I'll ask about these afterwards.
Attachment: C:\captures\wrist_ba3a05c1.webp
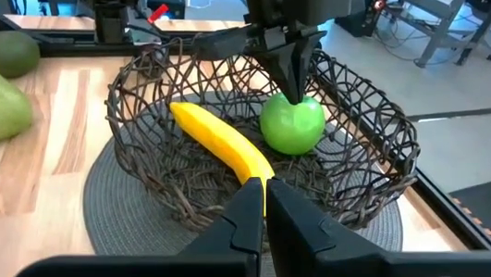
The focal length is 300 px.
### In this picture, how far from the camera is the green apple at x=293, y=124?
Around 35.7 cm.

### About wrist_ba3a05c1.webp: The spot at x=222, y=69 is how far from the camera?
Around 57.0 cm.

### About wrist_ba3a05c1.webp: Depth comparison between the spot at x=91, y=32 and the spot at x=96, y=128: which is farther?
The spot at x=91, y=32.

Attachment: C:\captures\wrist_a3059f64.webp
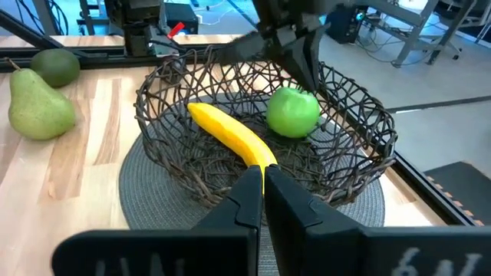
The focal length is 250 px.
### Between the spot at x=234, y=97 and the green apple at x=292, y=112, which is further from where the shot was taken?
The spot at x=234, y=97.

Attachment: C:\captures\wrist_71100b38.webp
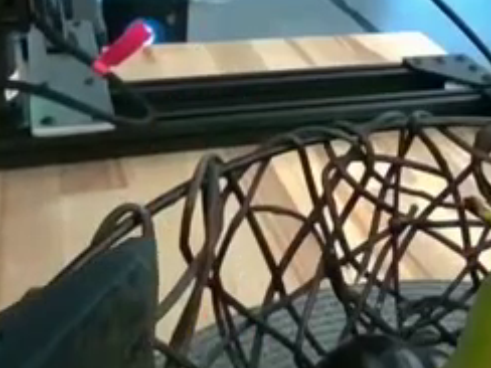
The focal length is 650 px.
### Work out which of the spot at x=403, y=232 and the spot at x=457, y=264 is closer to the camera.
The spot at x=403, y=232.

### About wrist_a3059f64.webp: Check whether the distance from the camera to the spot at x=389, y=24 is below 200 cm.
No.

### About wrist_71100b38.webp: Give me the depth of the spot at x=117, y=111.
Around 43.5 cm.

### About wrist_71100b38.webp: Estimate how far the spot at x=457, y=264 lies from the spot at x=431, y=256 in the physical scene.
Around 1.4 cm.

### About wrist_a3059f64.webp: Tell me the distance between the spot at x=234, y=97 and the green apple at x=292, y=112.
Around 16.0 cm.

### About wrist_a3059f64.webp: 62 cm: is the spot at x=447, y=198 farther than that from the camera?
No.

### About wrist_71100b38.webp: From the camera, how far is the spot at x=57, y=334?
Around 7.4 cm.

